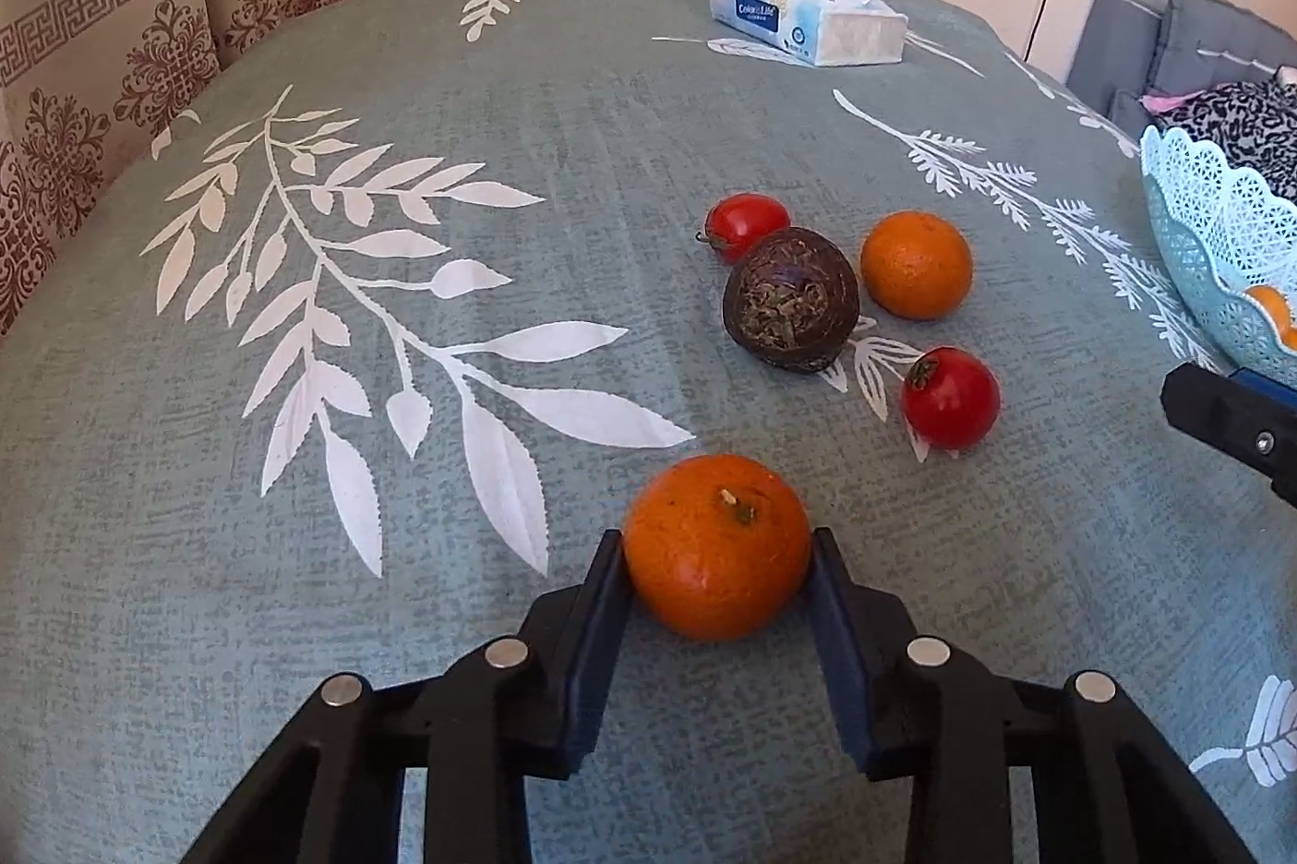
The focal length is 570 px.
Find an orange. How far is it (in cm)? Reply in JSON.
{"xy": [714, 542], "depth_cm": 10.1}
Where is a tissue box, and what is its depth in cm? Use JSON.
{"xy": [786, 8], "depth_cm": 30.5}
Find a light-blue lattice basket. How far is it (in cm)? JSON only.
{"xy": [1192, 222], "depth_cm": 18.2}
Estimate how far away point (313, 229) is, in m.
0.185
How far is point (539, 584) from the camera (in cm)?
12.0
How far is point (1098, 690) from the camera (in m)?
0.061
